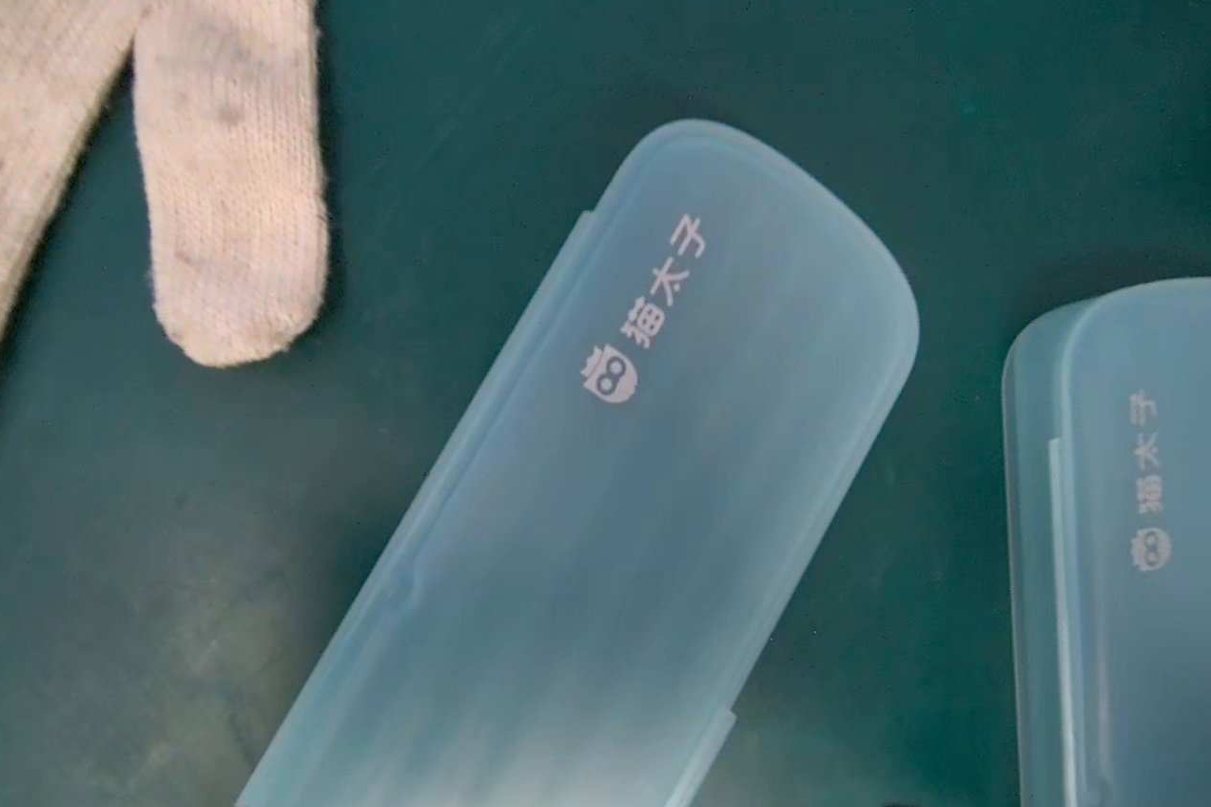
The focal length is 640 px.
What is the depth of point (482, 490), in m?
0.12
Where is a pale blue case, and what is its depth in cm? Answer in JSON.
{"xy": [488, 757], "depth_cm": 12.4}
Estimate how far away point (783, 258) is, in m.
0.13
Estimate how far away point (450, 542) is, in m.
0.12
